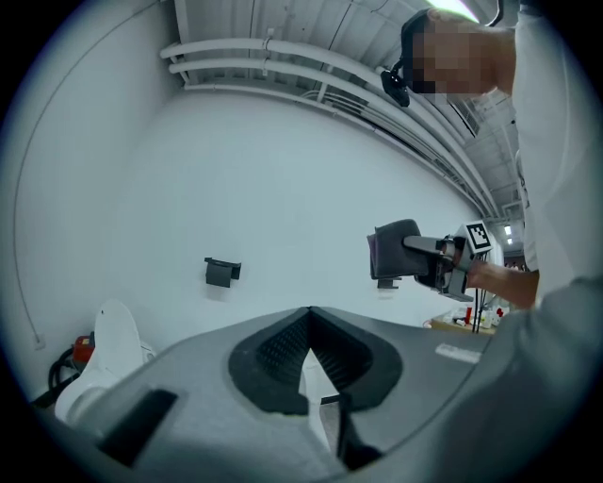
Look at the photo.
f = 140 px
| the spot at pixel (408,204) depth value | 121 cm |
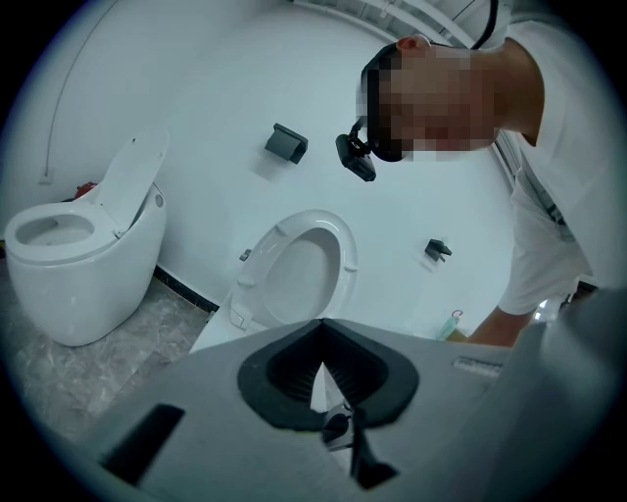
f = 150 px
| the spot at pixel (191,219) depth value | 68 cm |
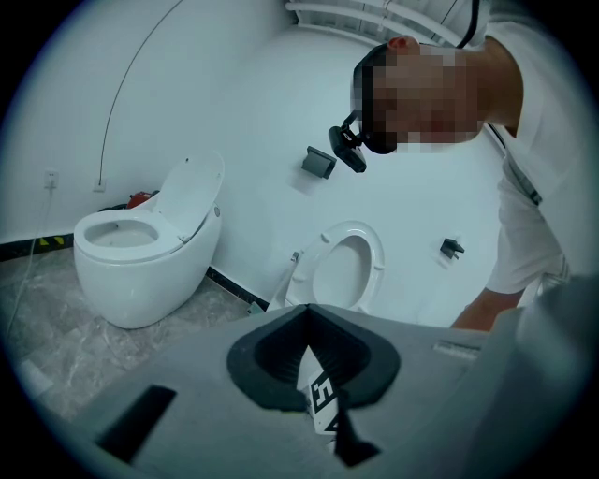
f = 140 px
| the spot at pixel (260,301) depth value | 94 cm |
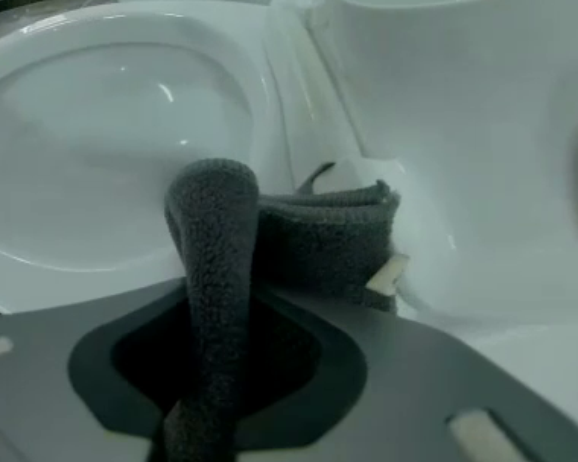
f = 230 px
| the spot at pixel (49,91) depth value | 17 cm |
